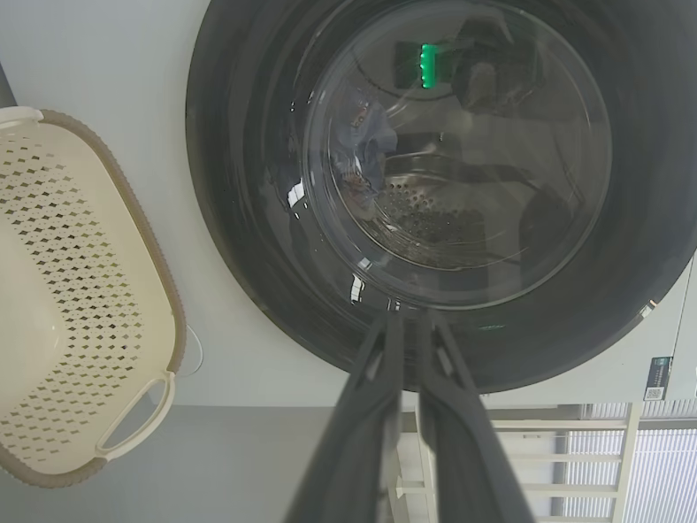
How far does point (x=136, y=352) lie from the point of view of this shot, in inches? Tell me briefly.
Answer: 21.3 in, roughly.
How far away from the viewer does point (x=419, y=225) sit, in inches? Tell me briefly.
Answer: Close to 19.1 in.
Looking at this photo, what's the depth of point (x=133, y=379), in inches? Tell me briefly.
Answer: It's roughly 20.4 in from the lens.
